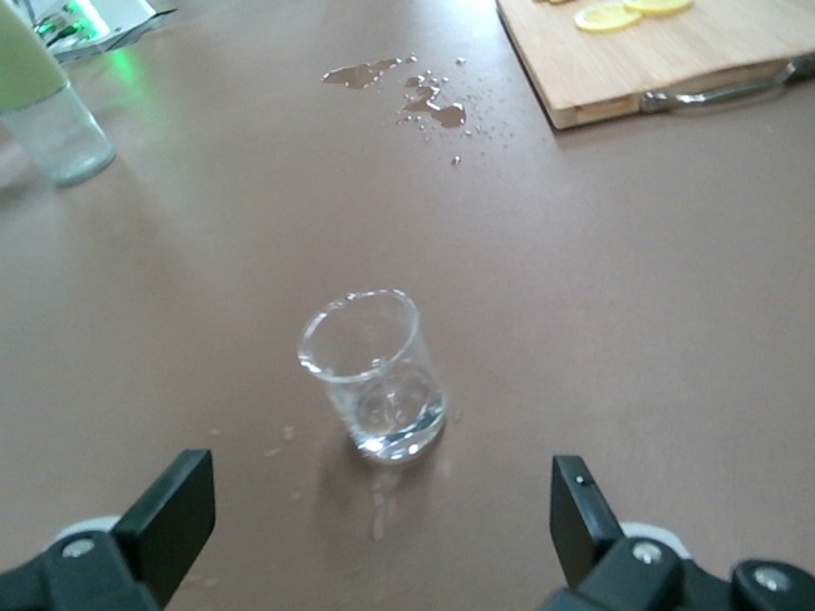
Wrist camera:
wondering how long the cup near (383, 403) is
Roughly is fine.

Roughly 7 centimeters

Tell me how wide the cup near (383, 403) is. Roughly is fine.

Roughly 4 centimeters

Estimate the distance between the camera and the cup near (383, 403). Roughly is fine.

Roughly 23 centimeters

